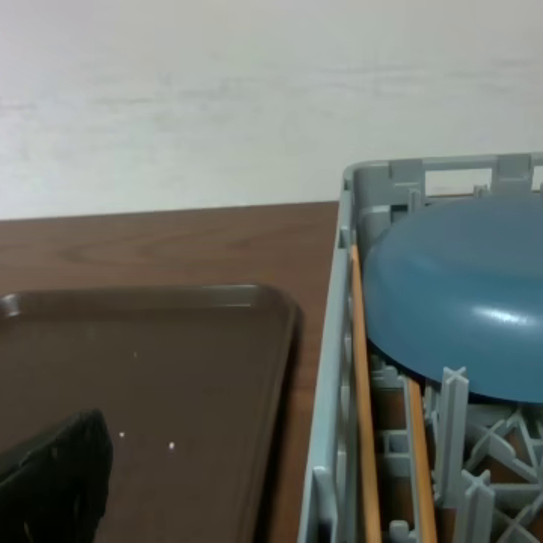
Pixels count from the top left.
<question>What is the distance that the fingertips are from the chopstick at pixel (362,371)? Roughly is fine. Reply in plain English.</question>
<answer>Right now, the chopstick at pixel (362,371) is 17 cm from the gripper tips.</answer>
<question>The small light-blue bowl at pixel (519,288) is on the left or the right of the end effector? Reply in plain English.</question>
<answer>Relative to the gripper, the small light-blue bowl is on the right.</answer>
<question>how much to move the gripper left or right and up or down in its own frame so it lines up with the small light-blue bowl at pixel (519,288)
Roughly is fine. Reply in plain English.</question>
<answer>The alignment correction needed for the small light-blue bowl at pixel (519,288) in the tool frame is 9 cm right and 4 cm down.</answer>
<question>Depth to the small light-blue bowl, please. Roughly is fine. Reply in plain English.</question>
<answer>From the lens, the small light-blue bowl is about 24 cm away.</answer>
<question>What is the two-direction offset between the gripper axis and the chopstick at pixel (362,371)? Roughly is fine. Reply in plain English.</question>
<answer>Aligning the claw with the chopstick at pixel (362,371) in gripper coordinates takes 1 cm right and 9 cm down.</answer>
